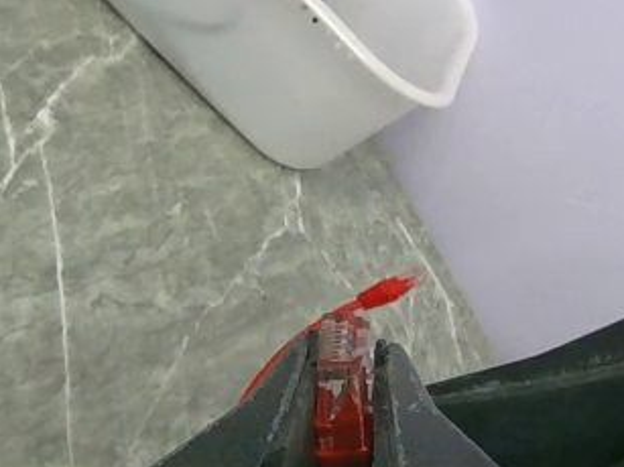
The distance from the white tub at (244, 55) to the surface at (165, 175) is 0.107 metres.
The z-distance from the camera to the white tub at (244, 55) is 0.601 metres.
The surface at (297, 435) has a depth from the camera of 0.101 metres.
The Euclidean distance from the surface at (480, 13) to the surface at (261, 419) measures 0.726 metres.
Seen from the camera, the surface at (551, 398) lies at a depth of 0.151 metres.
Comparing the surface at (114, 49) with the surface at (480, 13), the nearer to the camera is the surface at (114, 49).
Comparing how far the surface at (188, 250) and the surface at (261, 419) are from the camera, the nearer is the surface at (261, 419).
